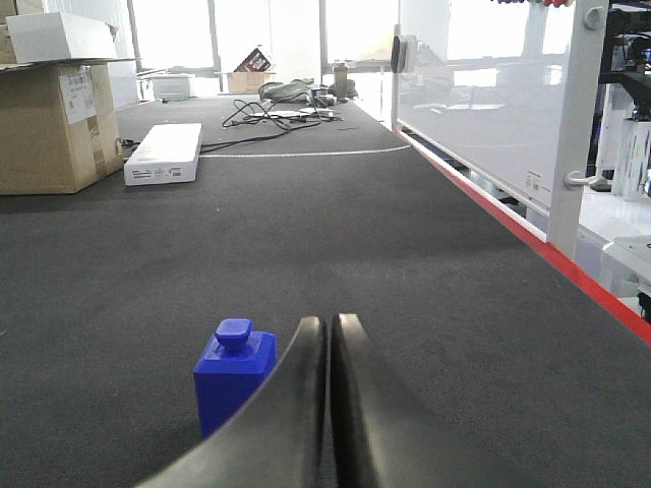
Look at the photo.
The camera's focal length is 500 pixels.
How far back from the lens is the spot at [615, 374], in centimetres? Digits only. 40.7
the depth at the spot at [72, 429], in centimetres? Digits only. 36.3
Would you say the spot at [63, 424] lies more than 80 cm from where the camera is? no
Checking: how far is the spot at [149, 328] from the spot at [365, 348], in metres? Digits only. 0.434
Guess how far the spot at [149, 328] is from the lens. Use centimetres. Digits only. 49.4
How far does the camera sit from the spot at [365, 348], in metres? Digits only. 0.106
